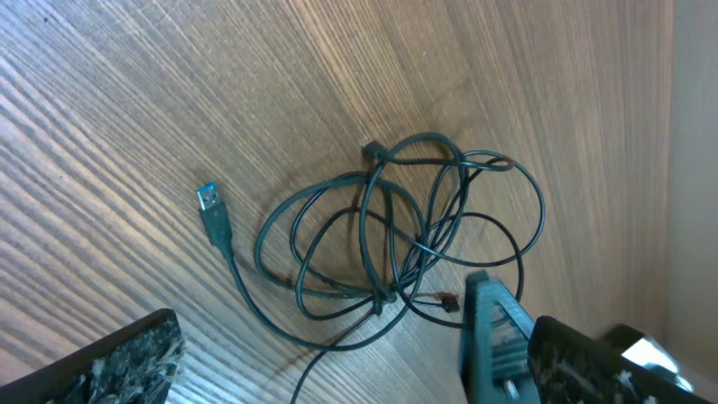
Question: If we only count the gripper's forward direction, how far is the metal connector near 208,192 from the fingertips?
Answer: Estimated 12.1cm.

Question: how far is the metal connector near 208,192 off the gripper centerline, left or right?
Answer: Roughly 8.7cm to the left for the metal connector near 208,192.

